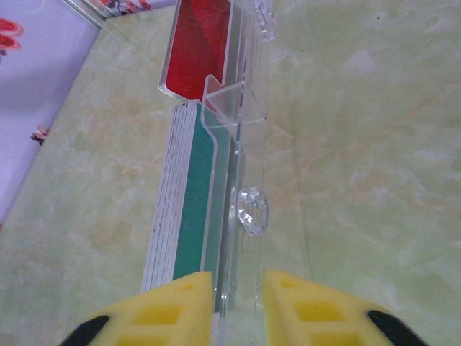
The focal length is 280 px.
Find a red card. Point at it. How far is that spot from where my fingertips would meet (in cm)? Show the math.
Where the fingertips would meet: pixel (237, 283), depth: about 9.3 cm
Red card: pixel (198, 47), depth: about 15.6 cm
Ahead = object depth - fingertip depth = 15.6 - 9.3 = 6.3 cm
Right of the fingertips: about -2.1 cm
Down from the fingertips: about -10.7 cm
Total distance = sqrt(ahead^2 + right^2 + down^2) = sqrt(6.3^2 + (-2.1)^2 + (-10.7)^2) = 12.6 cm
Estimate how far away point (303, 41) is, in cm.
22.8
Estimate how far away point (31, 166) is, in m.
0.457
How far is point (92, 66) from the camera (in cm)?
45.1
